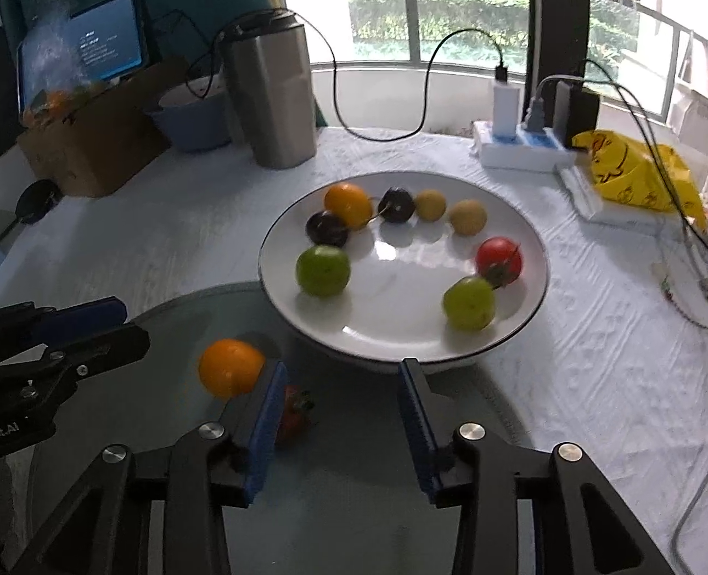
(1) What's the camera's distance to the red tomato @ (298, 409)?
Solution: Roughly 5.6in from the viewpoint.
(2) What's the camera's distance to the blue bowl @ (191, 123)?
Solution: Roughly 13.7in from the viewpoint.
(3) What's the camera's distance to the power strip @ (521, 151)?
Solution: Roughly 11.5in from the viewpoint.
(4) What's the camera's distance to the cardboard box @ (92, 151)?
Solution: Roughly 12.1in from the viewpoint.
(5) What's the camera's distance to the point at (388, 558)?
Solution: Roughly 4.3in from the viewpoint.
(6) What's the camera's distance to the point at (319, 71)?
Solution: Roughly 64.2in from the viewpoint.
